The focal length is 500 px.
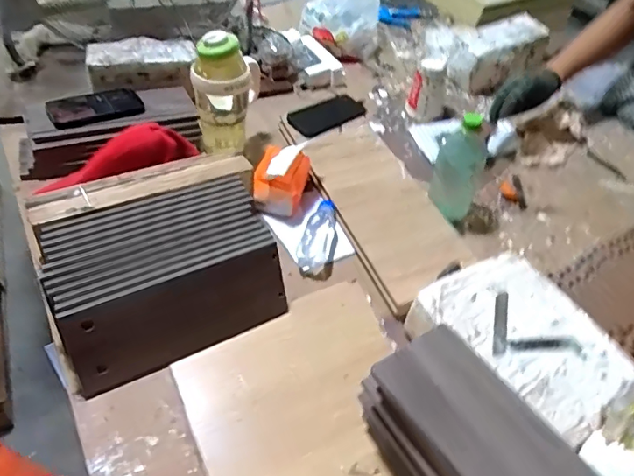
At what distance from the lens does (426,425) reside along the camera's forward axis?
0.533 m

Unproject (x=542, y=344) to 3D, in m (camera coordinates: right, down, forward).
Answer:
(0.300, 0.142, 0.669)

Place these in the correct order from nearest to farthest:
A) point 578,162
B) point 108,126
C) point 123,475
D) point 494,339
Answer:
point 123,475, point 494,339, point 108,126, point 578,162

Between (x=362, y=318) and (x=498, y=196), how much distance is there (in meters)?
0.423

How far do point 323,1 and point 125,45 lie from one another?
520 millimetres

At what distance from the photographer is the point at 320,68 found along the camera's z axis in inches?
48.66

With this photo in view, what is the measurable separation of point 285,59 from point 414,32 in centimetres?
46.7

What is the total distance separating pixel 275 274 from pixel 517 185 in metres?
0.557

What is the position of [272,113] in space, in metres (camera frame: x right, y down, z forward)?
(-0.106, -0.300, 1.206)

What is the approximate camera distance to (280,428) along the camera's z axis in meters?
0.655

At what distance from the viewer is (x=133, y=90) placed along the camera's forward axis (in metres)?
1.098

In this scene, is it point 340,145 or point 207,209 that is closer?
point 207,209

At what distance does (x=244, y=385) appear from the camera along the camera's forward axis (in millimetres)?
687

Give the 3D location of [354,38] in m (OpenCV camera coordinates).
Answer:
(0.096, -0.511, 1.290)

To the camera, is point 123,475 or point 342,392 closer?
point 123,475

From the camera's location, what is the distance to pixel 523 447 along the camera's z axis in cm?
50.9

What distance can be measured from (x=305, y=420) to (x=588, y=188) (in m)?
0.764

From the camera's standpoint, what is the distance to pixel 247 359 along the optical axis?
0.718 m

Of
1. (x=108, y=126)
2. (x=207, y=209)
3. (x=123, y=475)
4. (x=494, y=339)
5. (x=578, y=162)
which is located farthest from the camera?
(x=578, y=162)

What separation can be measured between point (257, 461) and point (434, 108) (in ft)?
2.878

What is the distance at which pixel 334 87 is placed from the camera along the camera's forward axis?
1255 mm

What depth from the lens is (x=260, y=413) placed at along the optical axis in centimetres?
66.5

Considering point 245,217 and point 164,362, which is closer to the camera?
point 164,362
